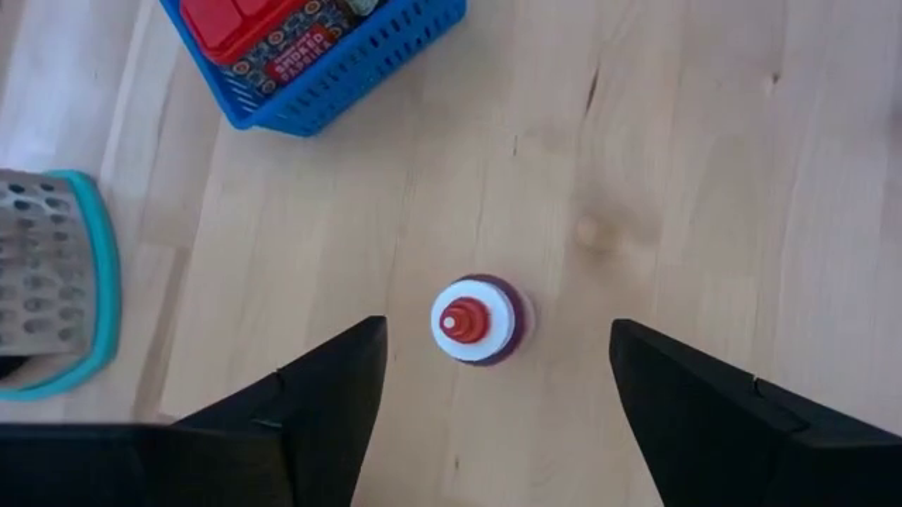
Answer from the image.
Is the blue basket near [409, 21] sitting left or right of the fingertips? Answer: left
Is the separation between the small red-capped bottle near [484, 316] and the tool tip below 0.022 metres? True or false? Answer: false
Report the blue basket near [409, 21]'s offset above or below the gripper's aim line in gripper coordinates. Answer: 0.091 metres up
